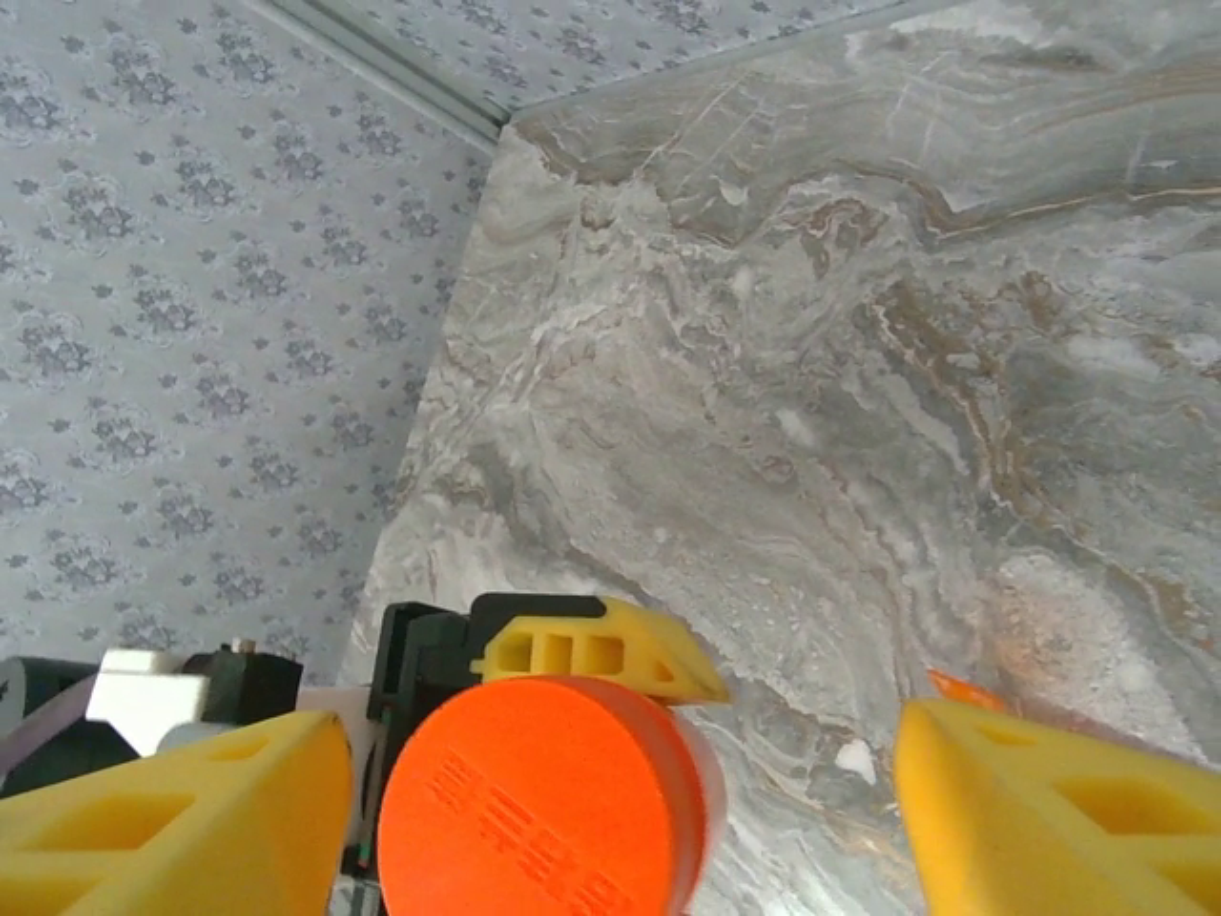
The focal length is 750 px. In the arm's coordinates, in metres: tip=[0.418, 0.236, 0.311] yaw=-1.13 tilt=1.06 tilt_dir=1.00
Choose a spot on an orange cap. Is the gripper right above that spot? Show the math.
Orange cap: pixel (544, 796)
Spot straight below the gripper: (1134, 750)
Gap right in the image ≈ -0.026 m
Gap up in the image ≈ -0.006 m
Image right, in the arm's axes = (cos(yaw), sin(yaw)) = (cos(-1.13), sin(-1.13)) = (0.427, -0.904)
Image up, in the arm's axes = (-sin(yaw), cos(yaw)) = (0.904, 0.427)
Move = gap right × image right + gap up × image up = -0.026 × (0.427, -0.904) + (-0.006) × (0.904, 0.427) = (-0.017, 0.021) m
Goal = tip + move = (0.418, 0.236) + (-0.017, 0.021) = (0.401, 0.257) m
Distance to move = √((-0.017)² + 0.021²) = 0.027 m
Lined up (within 0.02 m)? 0.027 ≥ 0.02, so no
